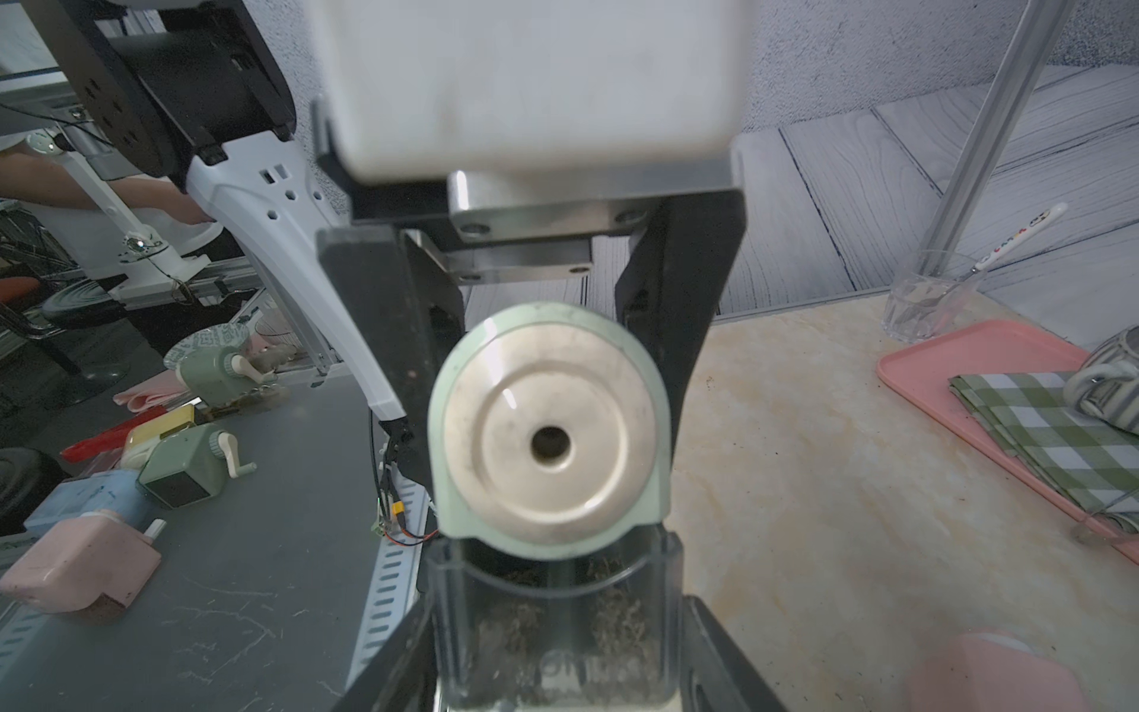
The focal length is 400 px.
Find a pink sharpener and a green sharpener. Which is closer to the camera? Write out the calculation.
Pink sharpener: pixel (96, 544), depth ≈ 36.9 cm
Green sharpener: pixel (191, 463), depth ≈ 44.9 cm
Comparison: 36.9 < 44.9
Closer to the camera: pink sharpener
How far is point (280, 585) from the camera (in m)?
0.384
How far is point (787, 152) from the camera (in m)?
0.551
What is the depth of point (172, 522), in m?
0.454
